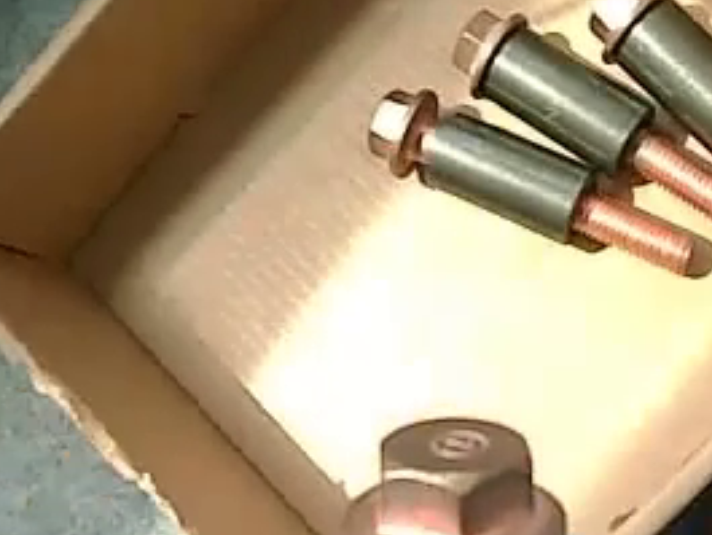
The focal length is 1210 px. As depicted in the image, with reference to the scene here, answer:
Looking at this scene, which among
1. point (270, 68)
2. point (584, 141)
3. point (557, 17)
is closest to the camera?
point (584, 141)

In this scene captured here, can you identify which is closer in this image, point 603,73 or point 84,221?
point 603,73

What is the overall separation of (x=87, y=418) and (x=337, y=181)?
0.266 feet

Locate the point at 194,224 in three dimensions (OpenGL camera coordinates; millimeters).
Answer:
(-39, 10, -302)

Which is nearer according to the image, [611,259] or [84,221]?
[611,259]

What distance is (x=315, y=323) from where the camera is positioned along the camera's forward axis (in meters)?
0.289

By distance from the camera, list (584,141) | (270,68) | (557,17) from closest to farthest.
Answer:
(584,141) < (557,17) < (270,68)

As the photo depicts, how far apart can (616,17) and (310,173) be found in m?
0.082

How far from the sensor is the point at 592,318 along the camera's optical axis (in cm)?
26.8

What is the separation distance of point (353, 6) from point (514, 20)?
0.154ft

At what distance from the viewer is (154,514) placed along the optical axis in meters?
0.300

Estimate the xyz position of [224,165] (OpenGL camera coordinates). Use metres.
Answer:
(-0.031, 0.024, -0.301)

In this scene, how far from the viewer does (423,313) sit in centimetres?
28.1

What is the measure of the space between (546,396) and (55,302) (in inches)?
4.50

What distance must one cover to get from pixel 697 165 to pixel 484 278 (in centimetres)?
5.4

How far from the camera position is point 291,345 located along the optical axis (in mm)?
291

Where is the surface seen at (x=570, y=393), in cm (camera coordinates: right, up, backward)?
(4.8, -2.8, -26.7)

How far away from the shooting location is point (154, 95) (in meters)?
0.290

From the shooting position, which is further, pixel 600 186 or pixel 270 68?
pixel 270 68

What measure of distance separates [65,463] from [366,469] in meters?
0.080

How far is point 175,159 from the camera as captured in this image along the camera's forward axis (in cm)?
30.5

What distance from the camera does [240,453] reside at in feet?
0.954

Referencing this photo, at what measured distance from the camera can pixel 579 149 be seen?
0.855ft
